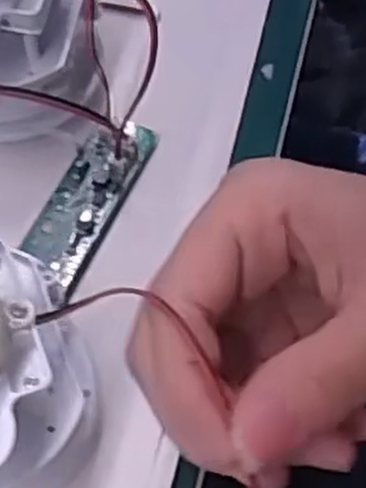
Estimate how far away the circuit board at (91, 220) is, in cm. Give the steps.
Endpoints: (146, 127), (57, 282)
Physical span ≈ 6.1 cm
Span in pixels = √((146 − 57)² + (282 − 127)²) = 179 px
Focal length ≈ 800 px
Depth = focal length × physical span / span in pixels = 800 × 6.1 / 179 = 27.3 cm
